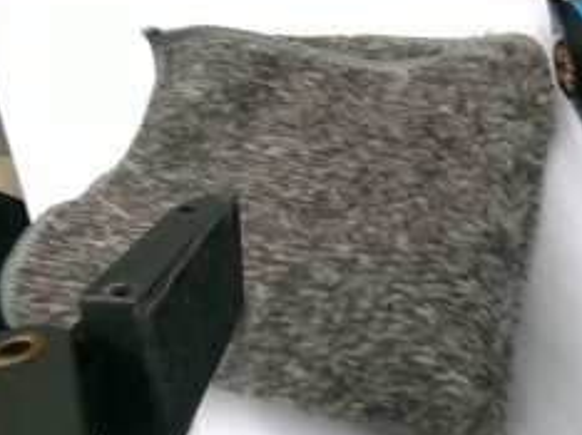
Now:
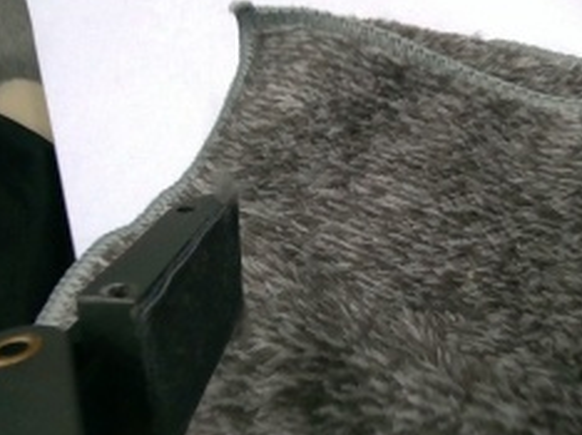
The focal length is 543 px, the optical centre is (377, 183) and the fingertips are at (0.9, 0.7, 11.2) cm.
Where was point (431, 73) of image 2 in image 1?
[298, 58]
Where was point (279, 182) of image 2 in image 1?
[190, 152]
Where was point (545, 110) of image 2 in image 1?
[384, 71]
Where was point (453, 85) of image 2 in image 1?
[314, 64]
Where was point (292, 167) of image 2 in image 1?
[199, 140]
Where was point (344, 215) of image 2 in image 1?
[240, 166]
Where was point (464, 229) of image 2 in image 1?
[329, 160]
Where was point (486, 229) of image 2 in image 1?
[345, 158]
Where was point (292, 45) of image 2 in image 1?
[190, 53]
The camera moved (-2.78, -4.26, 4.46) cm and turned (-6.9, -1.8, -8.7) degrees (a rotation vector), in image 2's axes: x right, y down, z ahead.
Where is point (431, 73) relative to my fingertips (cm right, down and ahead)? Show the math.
Match in image 1: (298, 58)
Lens distortion: small
With the camera's turn undone = (298, 58) rotated by (6.9, 1.8, 8.7) degrees = (338, -22)
Disparity in y = -22 − 73 = -95 px
Pixels from centre = -22 − 183 = -205 px
Depth = (focal length × move down − pixels from centre × move ahead) ÷ disparity = (543 × (-4.26) − (-205) × 4.46) ÷ (-95) = (-2313.18 − (-914.3)) ÷ (-95) = -1398.88 ÷ (-95) = 14.7 cm
Right of the camera = (x − centre x) × depth ÷ focal length = (431 − 377) × 14.7 ÷ 543 = 1.5 cm
Down from the camera = (y − centre y) × depth ÷ focal length = (73 − 183) × 14.7 ÷ 543 = -3.0 cm
From the fingertips = (right, down, depth) − fingertips = (1.5, -3.0, 14.7) − (0.9, 0.7, 11.2) = (0.6, -3.7, 3.5) cm
Would closing now pinch that exact spot? no
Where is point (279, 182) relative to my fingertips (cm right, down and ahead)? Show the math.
Match in image 1: (190, 152)
Lens distortion: small
With the camera's turn undone = (190, 152) rotated by (6.9, 1.8, 8.7) degrees = (218, 59)
Disparity in y = 59 − 182 = -123 px
Pixels from centre = 59 − 183 = -124 px
Depth = (focal length × move down − pixels from centre × move ahead) ÷ disparity = (543 × (-4.26) − (-124) × 4.46) ÷ (-123) = (-2313.18 − (-553.04)) ÷ (-123) = -1760.14 ÷ (-123) = 14.3 cm
Right of the camera = (x − centre x) × depth ÷ focal length = (279 − 377) × 14.3 ÷ 543 = -2.6 cm
Down from the camera = (y − centre y) × depth ÷ focal length = (182 − 183) × 14.3 ÷ 543 = 0.0 cm
From the fingertips = (right, down, depth) − fingertips = (-2.6, 0.0, 14.3) − (0.9, 0.7, 11.2) = (-3.5, -0.7, 3.1) cm
Would closing now pinch that exact spot? no
